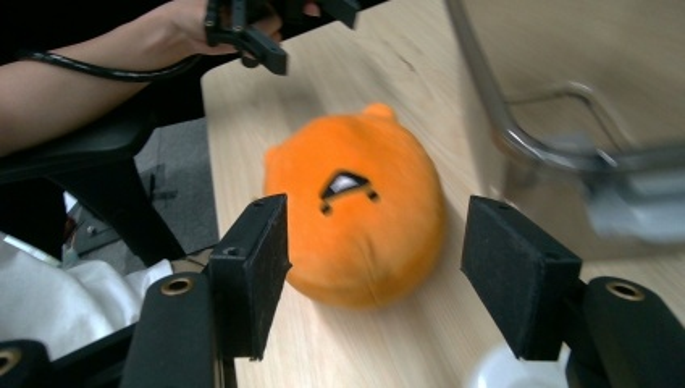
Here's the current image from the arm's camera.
closer to viewer point (x=130, y=41) vs the toy at (x=356, y=214):
the toy at (x=356, y=214)
point (x=393, y=241) camera range:
18.8 cm
camera depth of point (x=446, y=112):
36.6 cm
point (x=131, y=63) range from camera:
39.0 cm
